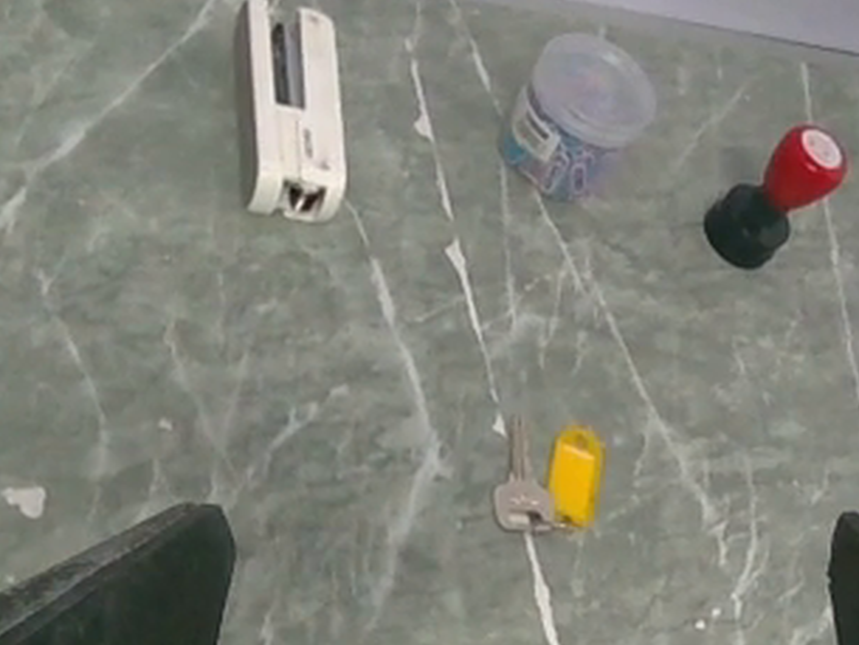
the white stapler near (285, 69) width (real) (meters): 0.041
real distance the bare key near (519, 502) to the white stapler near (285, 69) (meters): 0.210
